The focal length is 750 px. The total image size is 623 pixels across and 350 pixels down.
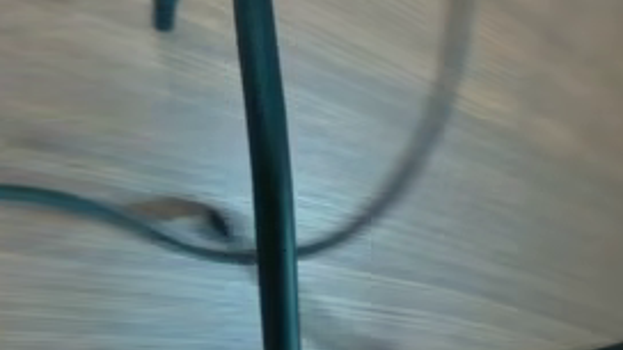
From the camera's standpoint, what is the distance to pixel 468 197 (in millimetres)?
361

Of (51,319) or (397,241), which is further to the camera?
(397,241)

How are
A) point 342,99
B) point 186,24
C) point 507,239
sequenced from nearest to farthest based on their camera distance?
1. point 186,24
2. point 342,99
3. point 507,239

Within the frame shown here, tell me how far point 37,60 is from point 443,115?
7.27 inches

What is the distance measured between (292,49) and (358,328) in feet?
0.413

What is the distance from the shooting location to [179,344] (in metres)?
0.266

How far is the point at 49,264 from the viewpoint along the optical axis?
0.230 m

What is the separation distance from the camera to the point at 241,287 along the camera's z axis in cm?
28.0

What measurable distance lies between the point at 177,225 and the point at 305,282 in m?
0.067

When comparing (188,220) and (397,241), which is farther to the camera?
(397,241)

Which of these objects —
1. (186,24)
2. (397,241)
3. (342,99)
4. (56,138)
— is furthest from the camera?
(397,241)

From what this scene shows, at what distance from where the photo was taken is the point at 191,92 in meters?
0.255

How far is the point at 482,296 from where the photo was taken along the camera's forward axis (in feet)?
1.249

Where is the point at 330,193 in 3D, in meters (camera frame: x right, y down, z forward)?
(0.008, 0.008, 0.303)

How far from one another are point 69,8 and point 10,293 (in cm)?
8.8

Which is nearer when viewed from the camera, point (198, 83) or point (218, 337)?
point (198, 83)

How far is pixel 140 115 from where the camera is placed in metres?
0.244

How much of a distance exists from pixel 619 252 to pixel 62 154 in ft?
1.208

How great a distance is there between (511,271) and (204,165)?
204 mm

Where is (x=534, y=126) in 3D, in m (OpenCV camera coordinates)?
(0.115, -0.024, 0.388)

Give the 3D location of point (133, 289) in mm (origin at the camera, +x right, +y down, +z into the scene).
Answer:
(-61, 39, 250)

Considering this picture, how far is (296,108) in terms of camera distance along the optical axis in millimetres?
286

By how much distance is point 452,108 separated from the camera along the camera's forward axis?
344 millimetres
